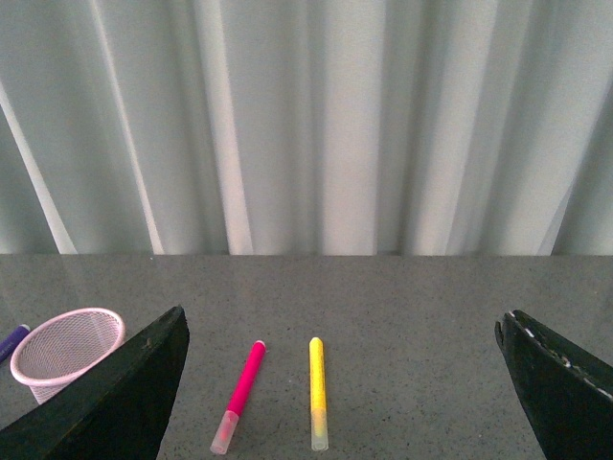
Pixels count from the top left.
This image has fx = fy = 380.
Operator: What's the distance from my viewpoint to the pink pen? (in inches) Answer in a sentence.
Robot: Seen from the camera, the pink pen lies at a depth of 15.6 inches.
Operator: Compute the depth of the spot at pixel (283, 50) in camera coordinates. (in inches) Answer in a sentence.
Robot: The distance between the camera and the spot at pixel (283, 50) comes out to 20.1 inches.
